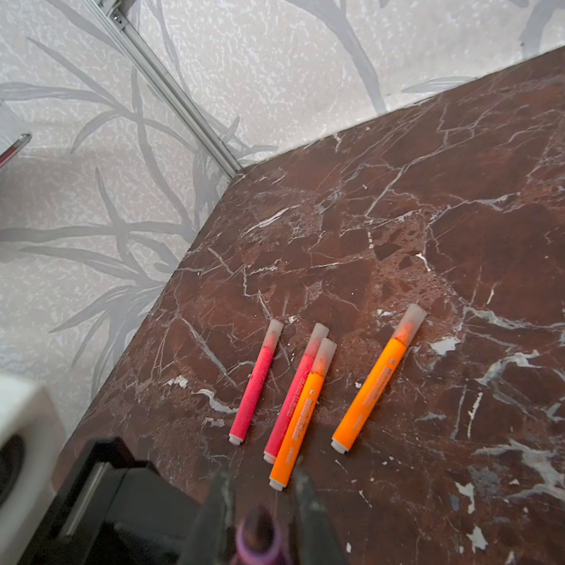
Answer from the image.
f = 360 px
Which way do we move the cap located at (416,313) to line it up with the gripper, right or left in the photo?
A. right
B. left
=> B. left
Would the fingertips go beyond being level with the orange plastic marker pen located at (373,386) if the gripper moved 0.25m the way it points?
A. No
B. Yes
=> B. Yes
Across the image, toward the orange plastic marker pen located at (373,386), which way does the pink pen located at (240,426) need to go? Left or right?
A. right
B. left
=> A. right
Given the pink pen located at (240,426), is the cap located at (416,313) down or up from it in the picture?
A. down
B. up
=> B. up
